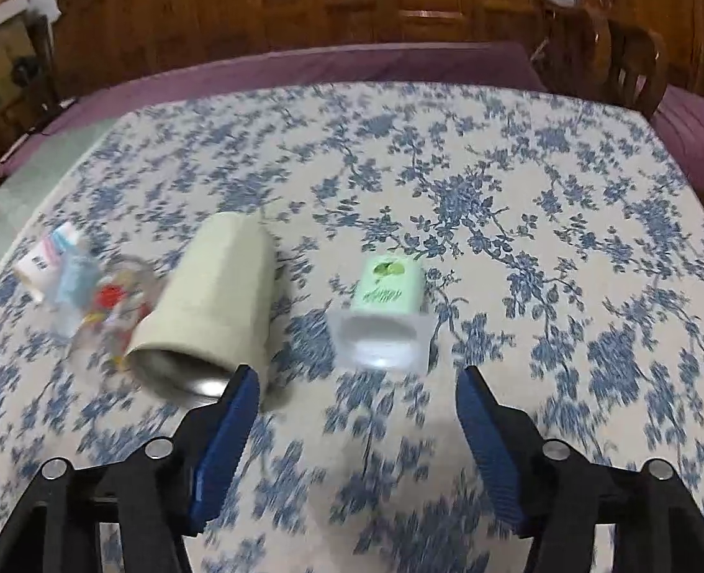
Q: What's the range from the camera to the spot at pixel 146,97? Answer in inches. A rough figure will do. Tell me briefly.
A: That's 40 inches.
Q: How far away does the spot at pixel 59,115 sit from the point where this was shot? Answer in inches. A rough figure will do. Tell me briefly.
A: The spot at pixel 59,115 sits about 48 inches away.
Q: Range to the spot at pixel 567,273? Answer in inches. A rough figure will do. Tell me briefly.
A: Its depth is about 11 inches.
